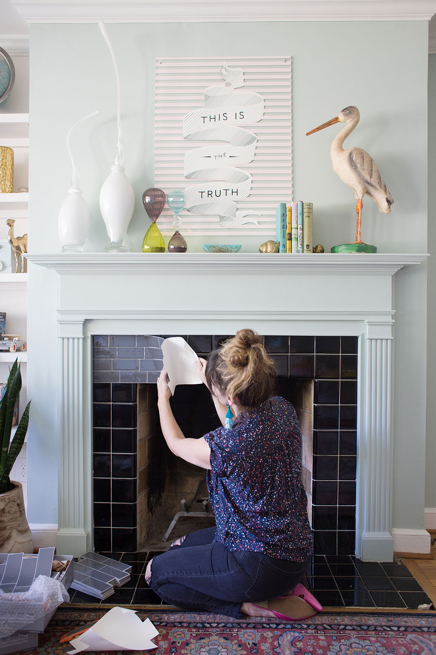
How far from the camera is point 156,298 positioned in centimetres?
195

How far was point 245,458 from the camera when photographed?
4.55ft

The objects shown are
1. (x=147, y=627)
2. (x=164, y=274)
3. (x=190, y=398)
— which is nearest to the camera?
(x=147, y=627)

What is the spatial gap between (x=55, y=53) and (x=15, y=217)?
858 mm

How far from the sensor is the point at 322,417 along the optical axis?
6.55 ft

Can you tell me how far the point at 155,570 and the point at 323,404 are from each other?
96cm

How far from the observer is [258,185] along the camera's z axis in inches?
80.3

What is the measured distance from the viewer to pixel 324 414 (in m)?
2.00

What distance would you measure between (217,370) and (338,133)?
1.24 meters

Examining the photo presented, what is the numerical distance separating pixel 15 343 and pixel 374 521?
76.9 inches

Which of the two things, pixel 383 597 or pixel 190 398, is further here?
pixel 190 398

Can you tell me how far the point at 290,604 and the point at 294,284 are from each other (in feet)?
4.03

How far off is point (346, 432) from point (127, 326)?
3.59 feet

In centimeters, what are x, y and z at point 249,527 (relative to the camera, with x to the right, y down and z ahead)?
(10, 67, 148)

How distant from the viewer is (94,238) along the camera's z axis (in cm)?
207

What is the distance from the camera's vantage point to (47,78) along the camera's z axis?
2.04 meters

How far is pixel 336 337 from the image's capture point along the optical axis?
1986 mm

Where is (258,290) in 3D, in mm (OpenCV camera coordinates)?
(177, -162, 1946)

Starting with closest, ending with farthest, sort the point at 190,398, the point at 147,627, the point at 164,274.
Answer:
the point at 147,627 → the point at 164,274 → the point at 190,398

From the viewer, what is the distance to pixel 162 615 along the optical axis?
5.19ft

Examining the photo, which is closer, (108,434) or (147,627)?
(147,627)

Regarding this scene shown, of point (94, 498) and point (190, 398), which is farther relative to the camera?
point (190, 398)

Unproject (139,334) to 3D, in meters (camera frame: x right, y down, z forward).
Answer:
(-0.35, 0.03, 1.98)
